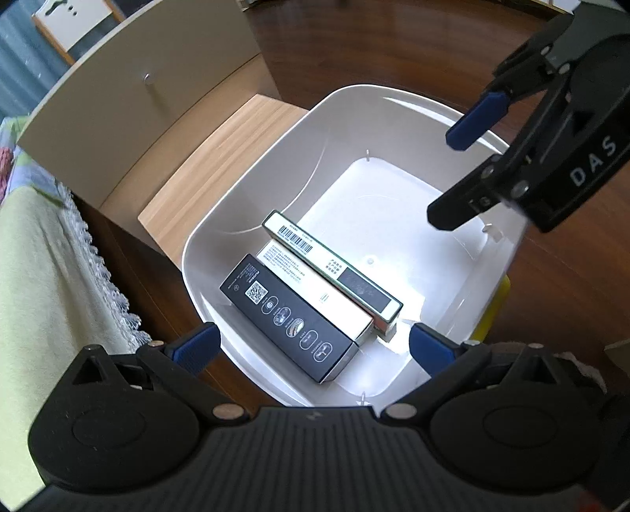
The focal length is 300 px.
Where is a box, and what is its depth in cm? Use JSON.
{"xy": [315, 345], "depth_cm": 21.9}
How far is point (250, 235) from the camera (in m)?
0.300
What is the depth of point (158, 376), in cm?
7.3
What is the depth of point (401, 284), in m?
0.300
